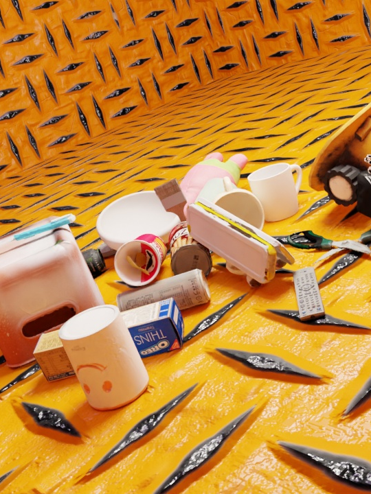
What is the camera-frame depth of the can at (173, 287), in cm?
95.9
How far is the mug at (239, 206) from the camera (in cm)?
113.3
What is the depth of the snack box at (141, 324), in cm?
88.3
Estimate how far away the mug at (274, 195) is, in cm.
119.3
